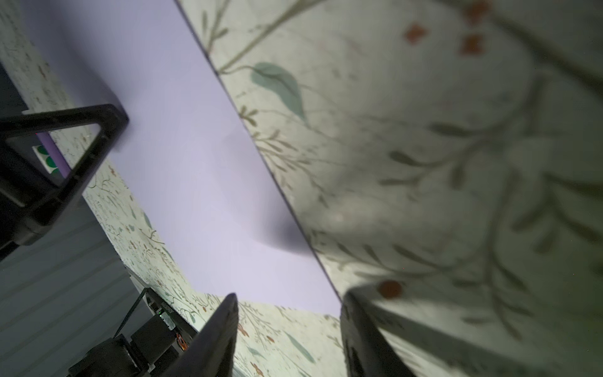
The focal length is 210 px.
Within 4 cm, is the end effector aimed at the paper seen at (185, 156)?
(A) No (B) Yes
A
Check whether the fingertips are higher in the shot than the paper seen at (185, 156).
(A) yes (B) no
B
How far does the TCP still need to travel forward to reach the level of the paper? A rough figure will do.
5 cm.
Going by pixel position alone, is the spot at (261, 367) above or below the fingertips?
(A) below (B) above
A
